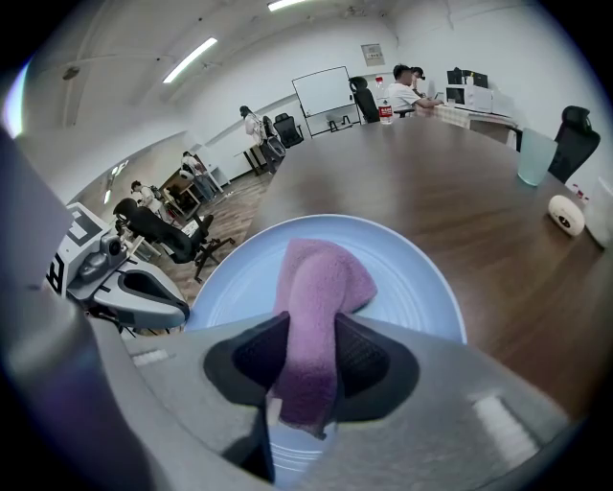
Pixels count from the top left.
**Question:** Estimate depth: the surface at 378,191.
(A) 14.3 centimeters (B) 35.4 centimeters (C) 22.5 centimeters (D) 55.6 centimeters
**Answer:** (C)

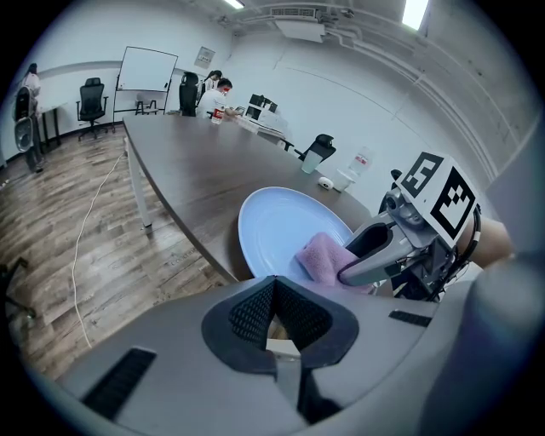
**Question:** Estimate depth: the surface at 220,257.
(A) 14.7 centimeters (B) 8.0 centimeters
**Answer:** (A)

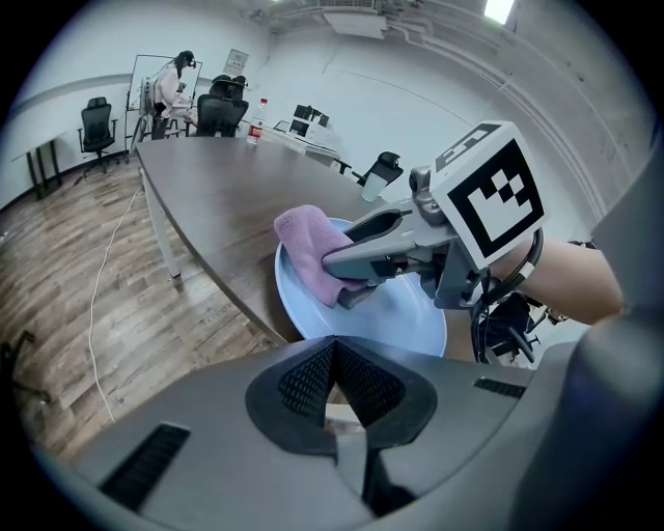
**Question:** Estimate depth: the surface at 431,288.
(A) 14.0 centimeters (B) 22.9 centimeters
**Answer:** (A)

